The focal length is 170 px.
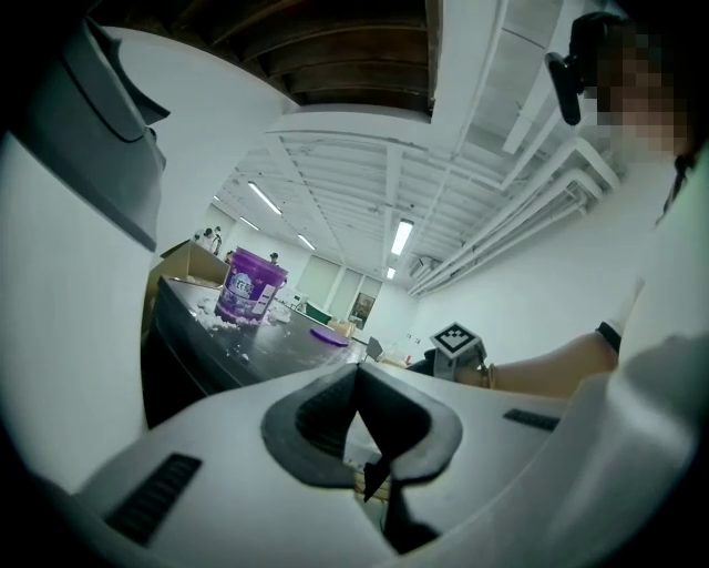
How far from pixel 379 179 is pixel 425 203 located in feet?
2.301

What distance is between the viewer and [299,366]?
299 millimetres

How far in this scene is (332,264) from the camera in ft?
15.356

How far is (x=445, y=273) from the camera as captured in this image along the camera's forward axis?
2913 mm

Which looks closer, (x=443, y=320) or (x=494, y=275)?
(x=494, y=275)

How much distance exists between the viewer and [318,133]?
1312 millimetres

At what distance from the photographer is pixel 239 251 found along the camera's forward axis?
14.43 inches

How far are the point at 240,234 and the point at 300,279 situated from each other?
2.216m

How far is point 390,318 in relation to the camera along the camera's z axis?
4452mm

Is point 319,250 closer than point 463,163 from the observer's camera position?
No

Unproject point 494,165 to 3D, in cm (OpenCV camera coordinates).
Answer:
(121.0, -102.2, 103.4)

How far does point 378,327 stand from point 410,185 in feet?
11.715

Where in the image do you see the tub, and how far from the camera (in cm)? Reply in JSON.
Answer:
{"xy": [252, 287], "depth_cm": 36.9}

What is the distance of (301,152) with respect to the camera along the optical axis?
6.387 ft

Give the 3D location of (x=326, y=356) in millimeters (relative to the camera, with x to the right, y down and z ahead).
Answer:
(-80, 196, 415)

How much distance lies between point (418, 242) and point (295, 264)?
3.371 metres

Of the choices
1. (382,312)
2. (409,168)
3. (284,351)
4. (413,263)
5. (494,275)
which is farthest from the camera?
(382,312)

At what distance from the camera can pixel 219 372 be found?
20.9cm
